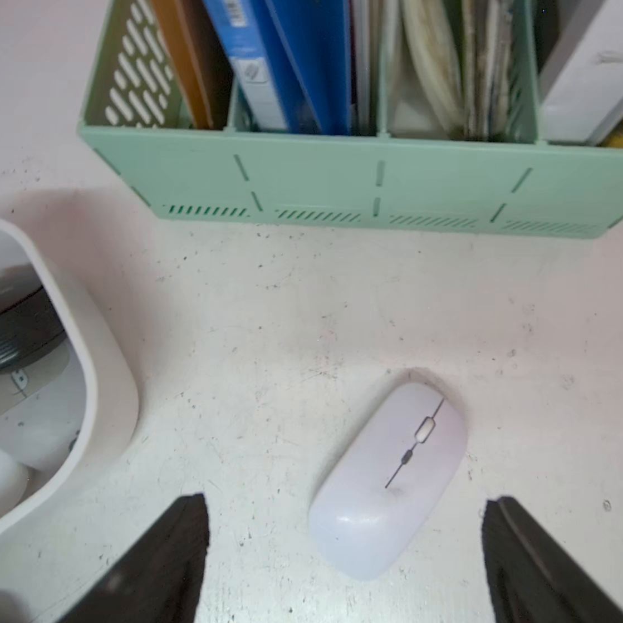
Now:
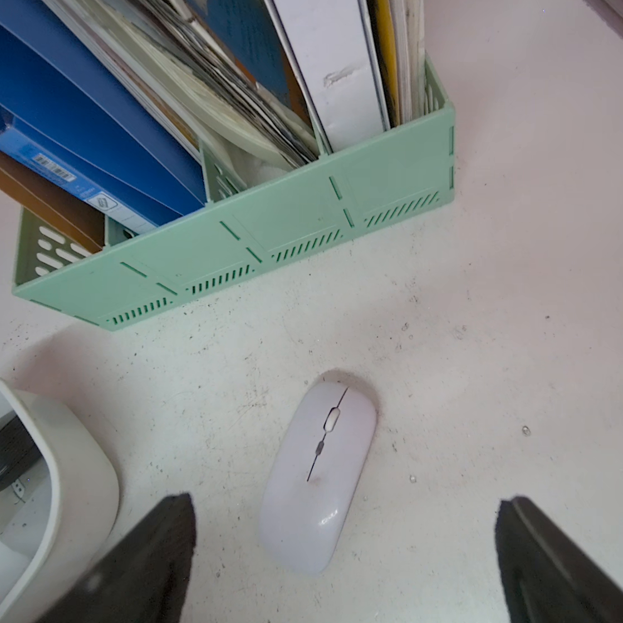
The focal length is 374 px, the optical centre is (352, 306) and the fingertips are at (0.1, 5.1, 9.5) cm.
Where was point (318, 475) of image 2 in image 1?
[399, 486]
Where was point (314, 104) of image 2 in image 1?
[561, 76]
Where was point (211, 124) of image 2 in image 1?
[409, 33]
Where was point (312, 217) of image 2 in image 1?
[467, 197]
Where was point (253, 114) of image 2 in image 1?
[481, 50]
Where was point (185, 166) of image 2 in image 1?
[349, 68]
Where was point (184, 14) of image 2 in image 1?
out of view
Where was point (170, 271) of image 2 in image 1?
[277, 186]
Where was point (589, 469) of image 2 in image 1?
out of view
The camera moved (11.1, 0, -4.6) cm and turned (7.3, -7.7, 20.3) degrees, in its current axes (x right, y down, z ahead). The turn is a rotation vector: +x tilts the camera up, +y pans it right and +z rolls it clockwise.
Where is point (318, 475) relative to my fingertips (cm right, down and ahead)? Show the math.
Match in image 1: (399, 486)
Lens distortion: small
Corrected for the turn = (399, 486) rotated by (-7.3, 7.7, -20.3) degrees = (532, 516)
Disparity in x = 532 - 318 = 214 px
Pixels from centre = 532 - 352 = 180 px
Depth = (focal length * move right - pixels from centre * move ahead) / disparity = (374 * 11.1 - 180 * (-4.6)) / 214 = (4151.4 - (-828)) / 214 = 4979.4 / 214 = 23.3 cm
Right of the camera ~ -2.1 cm
Down from the camera ~ 9.9 cm
From the fingertips = (right, down, depth) - fingertips = (-2.1, 9.9, 23.3) - (0.1, 5.1, 9.5) = (-2.2, 4.8, 13.8) cm
If I closed now, would that point be between the fingertips? no
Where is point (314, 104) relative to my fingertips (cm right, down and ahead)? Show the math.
Match in image 1: (561, 76)
Lens distortion: small
Corrected for the turn = (561, 76) rotated by (-7.3, 7.7, -20.3) degrees = (524, 59)
Disparity in x = 524 - 314 = 210 px
Pixels from centre = 524 - 352 = 172 px
Depth = (focal length * move right - pixels from centre * move ahead) / disparity = (374 * 11.1 - 172 * (-4.6)) / 210 = (4151.4 - (-791.2)) / 210 = 4942.6 / 210 = 23.5 cm
Right of the camera ~ -2.4 cm
Down from the camera ~ -11.8 cm
From the fingertips = (right, down, depth) - fingertips = (-2.4, -11.8, 23.5) - (0.1, 5.1, 9.5) = (-2.5, -16.9, 14.0) cm
If I closed now, would that point be between the fingertips? no
